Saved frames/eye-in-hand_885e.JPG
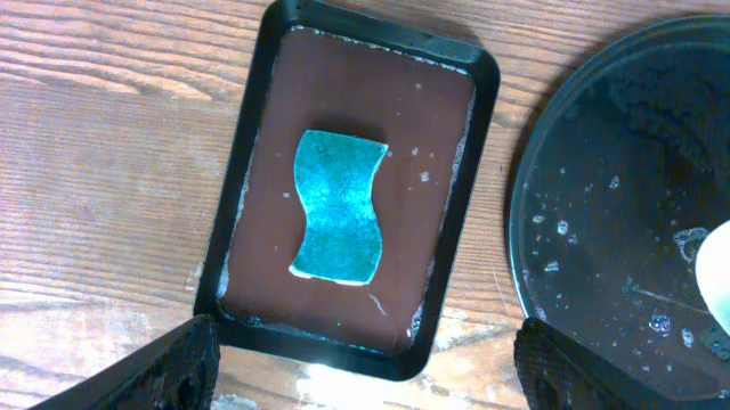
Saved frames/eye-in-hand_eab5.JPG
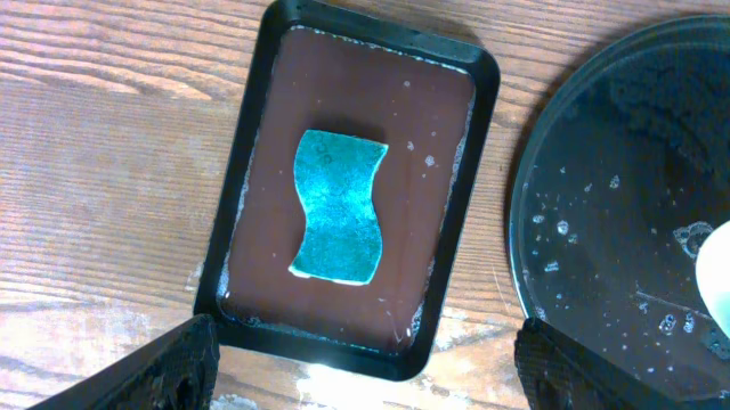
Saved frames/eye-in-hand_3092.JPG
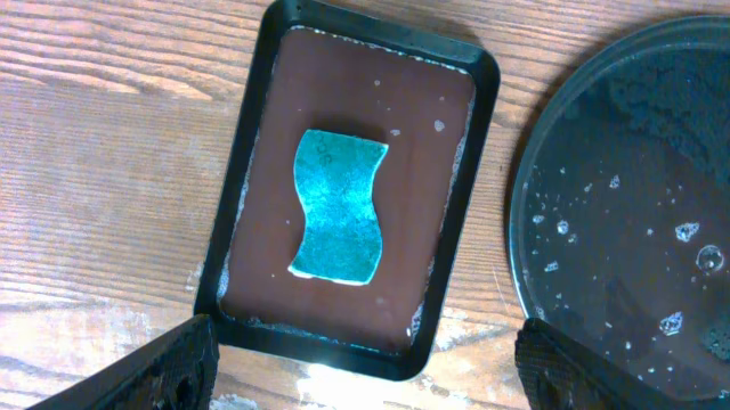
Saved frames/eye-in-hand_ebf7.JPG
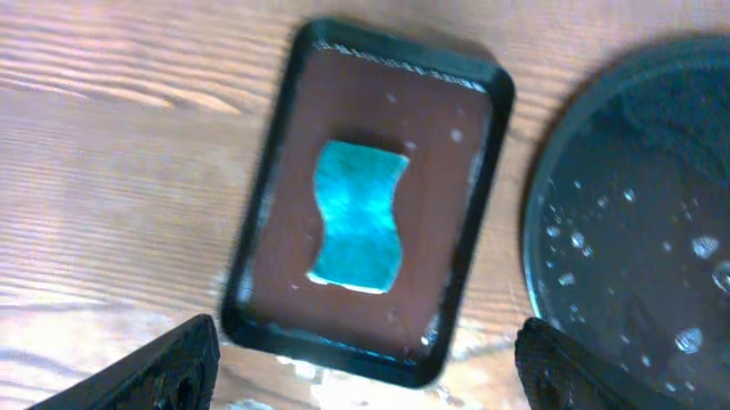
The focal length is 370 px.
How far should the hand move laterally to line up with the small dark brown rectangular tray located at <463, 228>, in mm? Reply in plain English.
The arm's lateral step to align the jaws with the small dark brown rectangular tray located at <463, 228> is 85 mm to the right.

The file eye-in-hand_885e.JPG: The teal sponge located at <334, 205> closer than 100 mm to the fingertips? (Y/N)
N

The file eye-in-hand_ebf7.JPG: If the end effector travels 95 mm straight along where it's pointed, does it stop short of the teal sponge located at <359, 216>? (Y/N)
Y

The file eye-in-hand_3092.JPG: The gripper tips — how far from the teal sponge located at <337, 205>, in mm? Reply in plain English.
Distance from the fingertips to the teal sponge located at <337, 205>: 202 mm.

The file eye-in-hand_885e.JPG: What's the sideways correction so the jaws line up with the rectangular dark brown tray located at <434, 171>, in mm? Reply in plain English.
The left/right gap between the gripper fingers and the rectangular dark brown tray located at <434, 171> measures 57 mm to the right.

